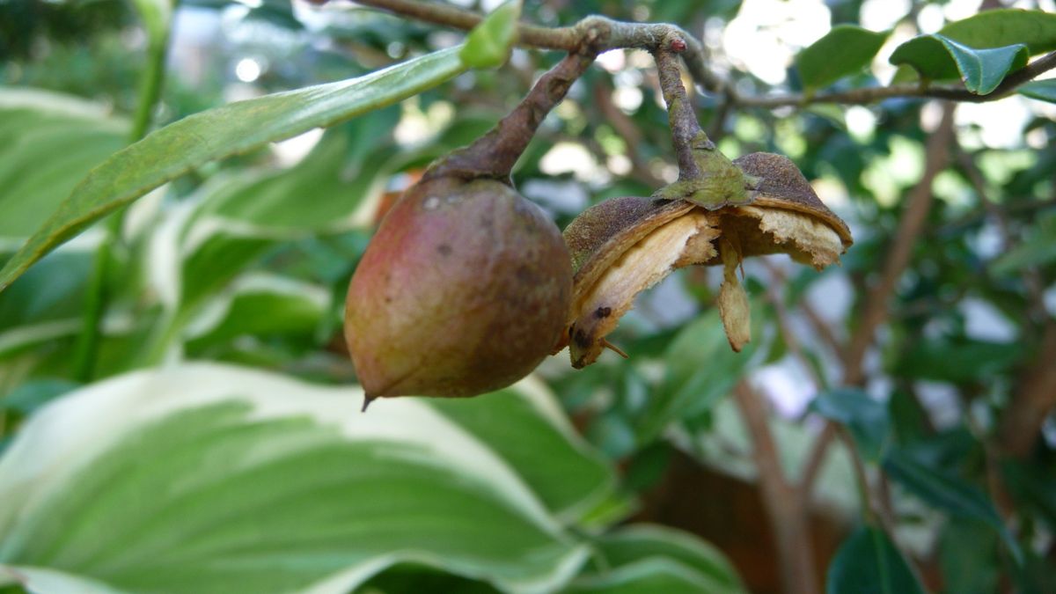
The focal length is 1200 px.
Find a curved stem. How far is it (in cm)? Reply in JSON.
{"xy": [513, 126], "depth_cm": 10.5}
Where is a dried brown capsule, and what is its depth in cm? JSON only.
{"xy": [687, 240], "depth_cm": 10.6}
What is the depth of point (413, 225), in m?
0.102
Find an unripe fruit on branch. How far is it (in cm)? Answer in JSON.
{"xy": [456, 290], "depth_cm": 10.0}
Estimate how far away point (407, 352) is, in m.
0.101
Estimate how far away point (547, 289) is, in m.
0.101
